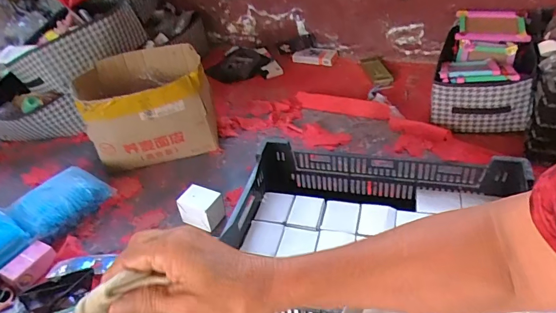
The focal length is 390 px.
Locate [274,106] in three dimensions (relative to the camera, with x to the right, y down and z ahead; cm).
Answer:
(-1.2, -18.1, 141.7)

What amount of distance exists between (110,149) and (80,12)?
1.834 feet

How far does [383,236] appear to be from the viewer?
1.037 ft

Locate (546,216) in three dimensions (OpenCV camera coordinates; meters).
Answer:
(0.168, 0.038, 0.246)

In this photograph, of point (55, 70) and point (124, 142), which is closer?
point (124, 142)

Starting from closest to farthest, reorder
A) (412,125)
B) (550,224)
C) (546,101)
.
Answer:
(550,224) < (546,101) < (412,125)

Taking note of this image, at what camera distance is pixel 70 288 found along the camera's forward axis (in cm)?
86.4

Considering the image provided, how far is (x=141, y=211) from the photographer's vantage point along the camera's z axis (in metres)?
1.10

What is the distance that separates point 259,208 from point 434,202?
16.08 inches

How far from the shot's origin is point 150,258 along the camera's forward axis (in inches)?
10.59

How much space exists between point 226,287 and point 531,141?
1.09 meters

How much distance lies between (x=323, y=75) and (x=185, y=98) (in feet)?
2.04

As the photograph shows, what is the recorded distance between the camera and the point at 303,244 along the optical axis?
2.847 feet

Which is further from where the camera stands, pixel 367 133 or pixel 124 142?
pixel 367 133

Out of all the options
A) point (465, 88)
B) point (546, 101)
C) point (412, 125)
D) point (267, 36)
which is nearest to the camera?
point (546, 101)

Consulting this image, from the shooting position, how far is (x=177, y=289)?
0.27 meters

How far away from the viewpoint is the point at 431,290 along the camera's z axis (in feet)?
0.97

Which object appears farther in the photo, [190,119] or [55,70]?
[55,70]

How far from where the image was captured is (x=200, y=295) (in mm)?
260

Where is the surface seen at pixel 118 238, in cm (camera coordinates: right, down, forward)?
(-41.4, 21.3, 102.1)

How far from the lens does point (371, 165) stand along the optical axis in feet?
3.08

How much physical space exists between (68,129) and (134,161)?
34.6 centimetres

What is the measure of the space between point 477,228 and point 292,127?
3.419 ft
